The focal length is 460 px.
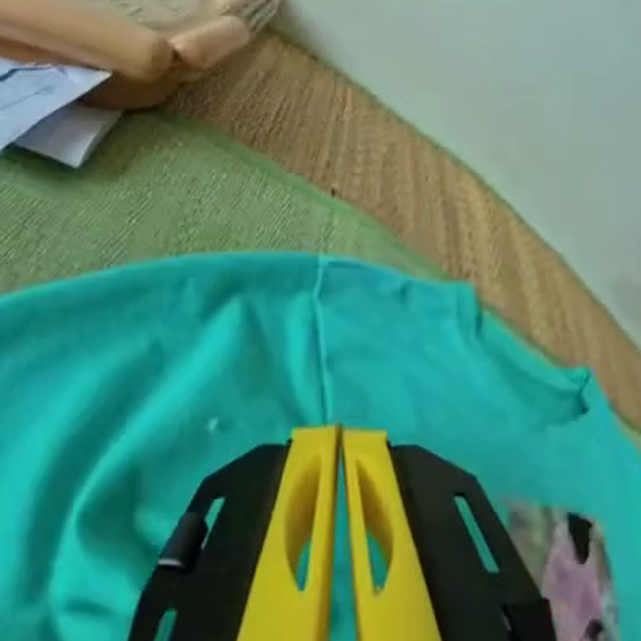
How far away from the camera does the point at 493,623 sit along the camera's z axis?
0.060 metres

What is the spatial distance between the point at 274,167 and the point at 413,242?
0.159m

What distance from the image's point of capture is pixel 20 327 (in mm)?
192

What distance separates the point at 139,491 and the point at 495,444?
0.291 meters

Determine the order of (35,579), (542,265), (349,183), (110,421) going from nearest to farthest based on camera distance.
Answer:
(35,579), (110,421), (349,183), (542,265)

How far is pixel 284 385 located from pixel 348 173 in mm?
267

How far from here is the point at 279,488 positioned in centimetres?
9.4

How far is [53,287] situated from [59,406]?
60 mm

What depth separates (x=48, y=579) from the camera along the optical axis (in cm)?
14.9

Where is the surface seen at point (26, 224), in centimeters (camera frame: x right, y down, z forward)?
(-15.8, -6.1, 22.6)

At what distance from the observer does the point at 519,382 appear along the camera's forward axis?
444mm

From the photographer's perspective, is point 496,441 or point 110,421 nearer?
point 110,421

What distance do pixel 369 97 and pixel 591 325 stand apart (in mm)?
512

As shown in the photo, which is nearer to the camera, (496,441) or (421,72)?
(496,441)

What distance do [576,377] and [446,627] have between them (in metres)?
0.544

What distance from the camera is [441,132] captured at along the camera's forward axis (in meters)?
0.658

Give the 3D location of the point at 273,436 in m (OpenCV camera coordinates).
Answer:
(-0.026, 0.063, 0.246)

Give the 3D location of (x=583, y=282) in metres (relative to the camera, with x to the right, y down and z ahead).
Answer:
(0.500, -0.096, 0.813)

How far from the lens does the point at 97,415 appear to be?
19.7cm

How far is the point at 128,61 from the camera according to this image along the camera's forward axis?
25.8cm

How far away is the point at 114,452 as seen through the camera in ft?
0.639

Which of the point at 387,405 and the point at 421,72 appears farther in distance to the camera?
the point at 421,72

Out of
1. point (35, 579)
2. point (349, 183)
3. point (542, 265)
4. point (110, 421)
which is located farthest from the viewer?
point (542, 265)
